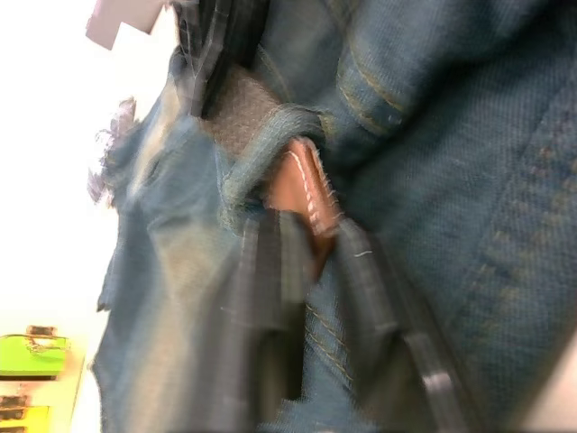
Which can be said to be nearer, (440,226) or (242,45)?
(440,226)

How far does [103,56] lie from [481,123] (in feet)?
2.719

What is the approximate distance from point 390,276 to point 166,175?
0.731 feet

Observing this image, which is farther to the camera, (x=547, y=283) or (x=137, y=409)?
(x=137, y=409)

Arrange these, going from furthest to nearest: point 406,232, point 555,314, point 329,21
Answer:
point 329,21
point 406,232
point 555,314

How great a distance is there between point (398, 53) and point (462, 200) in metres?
0.042

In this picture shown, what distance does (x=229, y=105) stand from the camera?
5.59 inches

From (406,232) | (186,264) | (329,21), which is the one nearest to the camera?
(406,232)

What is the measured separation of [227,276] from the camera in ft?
0.224

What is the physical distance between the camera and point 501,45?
0.277 feet

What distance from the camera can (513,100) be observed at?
8.4 centimetres

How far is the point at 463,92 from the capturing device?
0.305 feet

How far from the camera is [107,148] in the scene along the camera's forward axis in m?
0.660

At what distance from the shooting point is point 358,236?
78 millimetres

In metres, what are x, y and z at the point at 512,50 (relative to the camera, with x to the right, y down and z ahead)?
(0.055, -0.039, 0.085)

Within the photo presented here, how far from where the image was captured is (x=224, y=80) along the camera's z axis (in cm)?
14.3

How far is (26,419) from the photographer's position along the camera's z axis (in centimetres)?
38.2

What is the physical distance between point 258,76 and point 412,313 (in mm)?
118

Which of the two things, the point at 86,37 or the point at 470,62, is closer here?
the point at 470,62

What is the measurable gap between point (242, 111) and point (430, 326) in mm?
104

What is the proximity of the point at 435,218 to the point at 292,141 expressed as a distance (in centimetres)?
4.5

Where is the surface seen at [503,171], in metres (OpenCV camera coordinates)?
(0.051, -0.010, 0.083)

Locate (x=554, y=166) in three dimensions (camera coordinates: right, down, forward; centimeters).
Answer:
(5.7, -1.0, 7.5)
